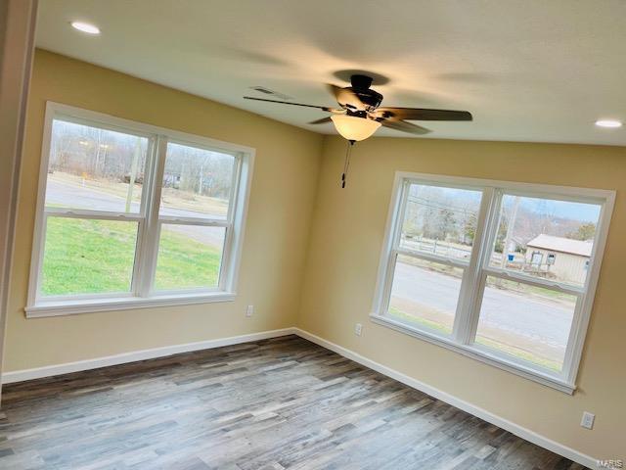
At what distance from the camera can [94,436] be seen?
9.26ft

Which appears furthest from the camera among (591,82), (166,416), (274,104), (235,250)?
(235,250)

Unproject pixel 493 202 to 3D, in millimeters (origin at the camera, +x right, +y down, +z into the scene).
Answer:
(1588, -288, 3930)

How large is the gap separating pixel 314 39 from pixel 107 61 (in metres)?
1.86

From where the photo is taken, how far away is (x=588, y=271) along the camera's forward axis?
3.44 m

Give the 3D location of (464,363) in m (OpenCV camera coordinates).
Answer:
(1.35, 1.15, 3.99)

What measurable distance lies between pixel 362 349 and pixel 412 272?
0.99 meters

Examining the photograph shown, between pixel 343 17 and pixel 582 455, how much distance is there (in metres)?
3.56

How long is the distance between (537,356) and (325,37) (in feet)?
10.3

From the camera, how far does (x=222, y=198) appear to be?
14.6 ft

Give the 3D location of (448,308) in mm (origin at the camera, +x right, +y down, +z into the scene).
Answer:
(1275, 695, 4203)

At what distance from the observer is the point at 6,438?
2672 millimetres

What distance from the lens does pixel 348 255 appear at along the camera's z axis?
16.0ft

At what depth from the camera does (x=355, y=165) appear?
15.9ft

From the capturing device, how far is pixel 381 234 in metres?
4.61

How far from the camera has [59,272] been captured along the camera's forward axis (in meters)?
3.51

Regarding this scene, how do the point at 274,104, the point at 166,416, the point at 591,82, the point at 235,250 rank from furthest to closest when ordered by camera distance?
1. the point at 235,250
2. the point at 274,104
3. the point at 166,416
4. the point at 591,82

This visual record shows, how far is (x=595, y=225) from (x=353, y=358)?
2606mm

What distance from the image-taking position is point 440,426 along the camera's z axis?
361 cm

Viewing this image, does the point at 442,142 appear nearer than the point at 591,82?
No

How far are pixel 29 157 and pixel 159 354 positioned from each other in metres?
2.02

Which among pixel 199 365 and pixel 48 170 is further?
pixel 199 365

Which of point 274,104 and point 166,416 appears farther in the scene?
point 274,104
